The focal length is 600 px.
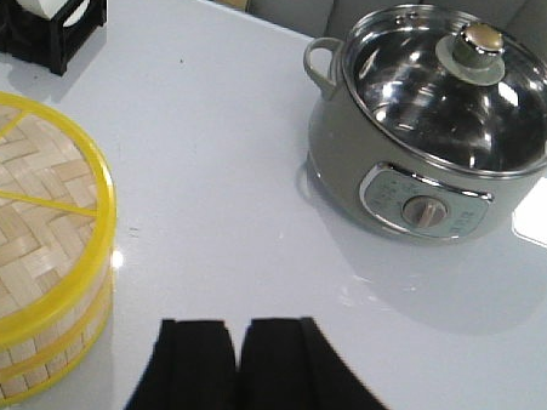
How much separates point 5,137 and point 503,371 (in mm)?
510

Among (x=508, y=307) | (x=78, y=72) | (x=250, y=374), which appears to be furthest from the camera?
(x=78, y=72)

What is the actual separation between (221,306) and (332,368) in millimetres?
491

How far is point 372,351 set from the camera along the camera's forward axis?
59.0 cm

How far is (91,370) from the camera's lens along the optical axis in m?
0.513

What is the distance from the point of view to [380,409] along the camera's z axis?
0.086 meters

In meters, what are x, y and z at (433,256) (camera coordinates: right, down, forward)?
(0.176, 0.057, 0.675)

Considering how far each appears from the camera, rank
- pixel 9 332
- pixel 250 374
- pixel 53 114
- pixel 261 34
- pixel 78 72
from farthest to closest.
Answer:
pixel 261 34, pixel 78 72, pixel 53 114, pixel 9 332, pixel 250 374

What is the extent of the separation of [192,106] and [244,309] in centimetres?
27.3

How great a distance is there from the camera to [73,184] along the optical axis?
44.6 centimetres

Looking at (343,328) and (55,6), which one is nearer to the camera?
(343,328)

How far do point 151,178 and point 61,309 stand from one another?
0.265 meters

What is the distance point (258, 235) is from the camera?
25.07 inches

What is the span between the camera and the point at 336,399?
0.287ft

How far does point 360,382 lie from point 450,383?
541 millimetres

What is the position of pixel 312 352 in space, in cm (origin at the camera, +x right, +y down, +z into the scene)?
(0.6, 2.5, 10.2)

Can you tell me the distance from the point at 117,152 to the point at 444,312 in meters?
0.391

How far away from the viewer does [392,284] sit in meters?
0.641

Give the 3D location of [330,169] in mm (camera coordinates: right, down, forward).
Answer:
(60, -38, 640)

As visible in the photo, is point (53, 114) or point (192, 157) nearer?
point (53, 114)

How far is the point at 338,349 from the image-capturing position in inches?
22.93

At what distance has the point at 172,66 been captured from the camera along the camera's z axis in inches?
29.65
